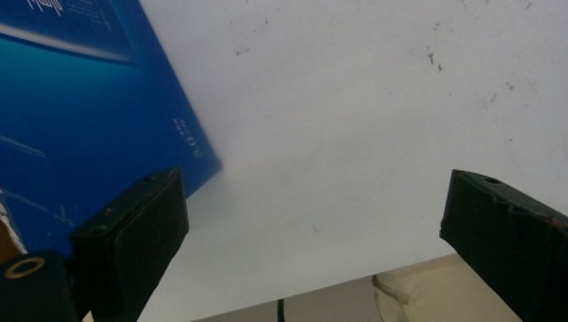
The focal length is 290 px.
which is nearer, the surface at (90, 83) or the white sheet at (348, 134) surface at (90, 83)
Looking at this photo, what's the depth of the surface at (422, 52)? (in mm) 213
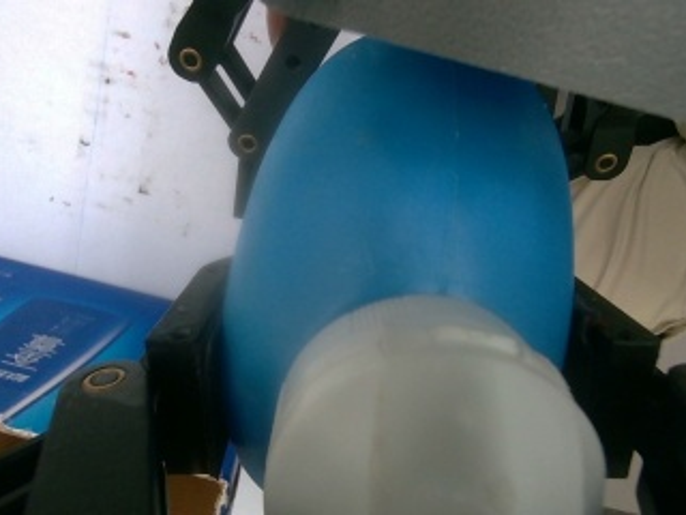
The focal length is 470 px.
which is nearer, the surface at (612, 232) or the pale cap at (425, 419) pale cap at (425, 419)
Looking at this photo, what's the depth of the surface at (228, 187)? (in mm) 339
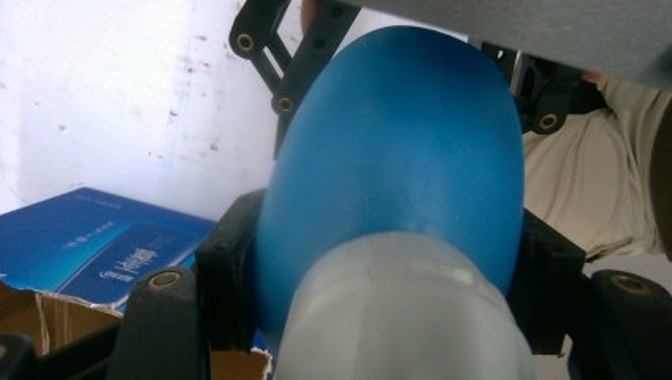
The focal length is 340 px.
which is nearer, the pale cap at (397, 315) or the surface at (30, 315) pale cap at (397, 315)
Looking at this photo, what's the depth of the surface at (232, 274)? (in mm) 75
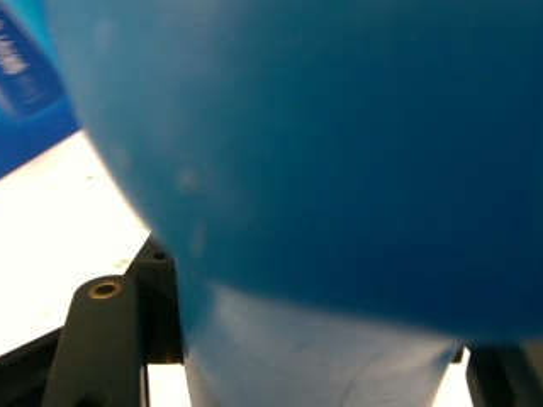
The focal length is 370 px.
which is nearer, the surface at (133, 334) or the surface at (68, 195) surface at (133, 334)
Looking at this photo, what's the depth of the surface at (162, 289)? (in mm) 85
